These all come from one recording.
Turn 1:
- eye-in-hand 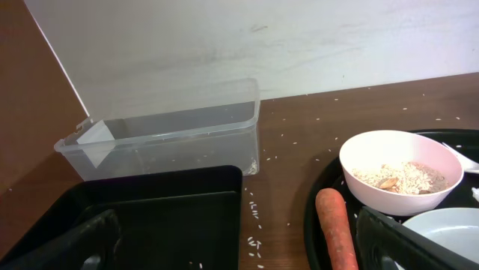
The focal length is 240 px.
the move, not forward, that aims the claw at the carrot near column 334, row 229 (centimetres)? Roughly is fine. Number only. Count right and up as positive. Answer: [9, -12]
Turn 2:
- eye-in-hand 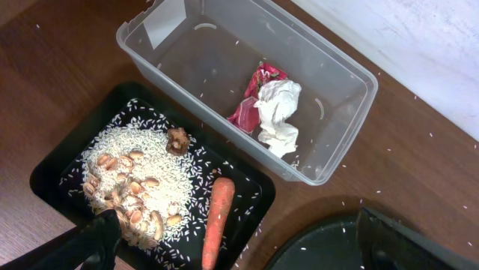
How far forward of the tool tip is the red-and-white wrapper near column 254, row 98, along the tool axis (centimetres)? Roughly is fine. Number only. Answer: 31
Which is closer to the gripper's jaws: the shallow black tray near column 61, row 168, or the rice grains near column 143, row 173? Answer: rice grains
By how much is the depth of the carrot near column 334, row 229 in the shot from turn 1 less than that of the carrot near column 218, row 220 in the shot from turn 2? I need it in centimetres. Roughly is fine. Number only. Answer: 9
